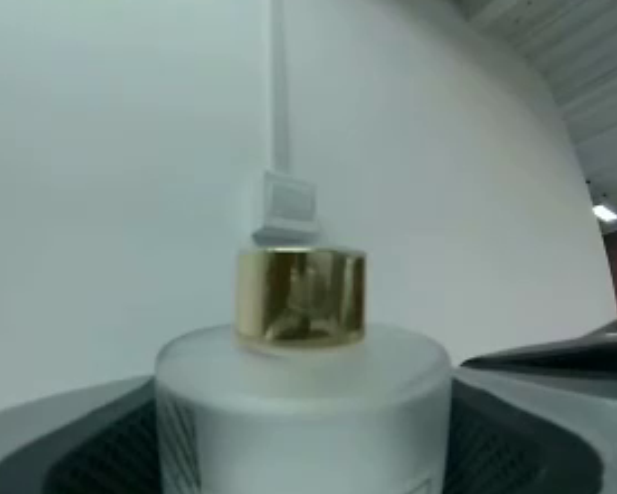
Depth estimate for pixel (396,316), please.

That's 55.6 cm.

Depth of pixel (481,119) from the viewer?

Approximately 95.8 cm.

In terms of depth, which comes first from the camera: pixel (537,240) or pixel (126,175)?

Looks like pixel (126,175).

Let me know the depth of pixel (115,90).

About 38.6 cm from the camera.

